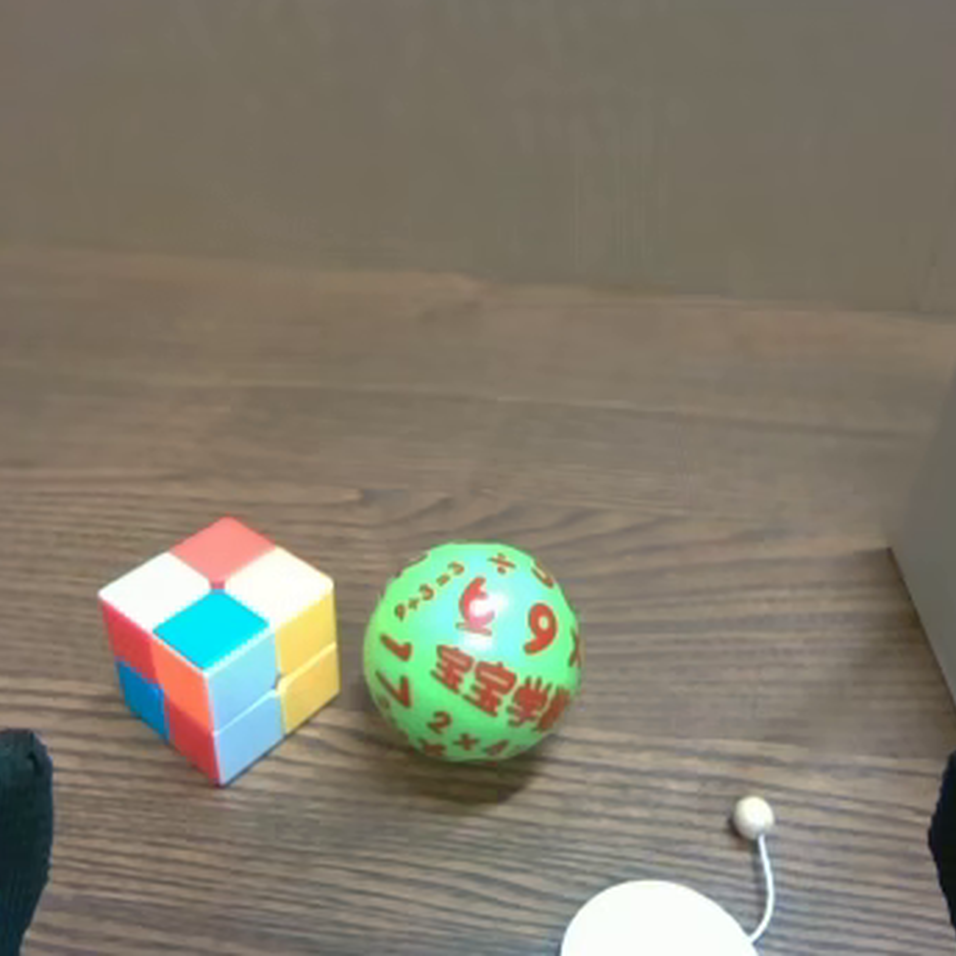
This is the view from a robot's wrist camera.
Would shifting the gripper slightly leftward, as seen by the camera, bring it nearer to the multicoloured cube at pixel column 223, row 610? yes
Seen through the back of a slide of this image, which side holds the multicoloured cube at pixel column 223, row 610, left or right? right
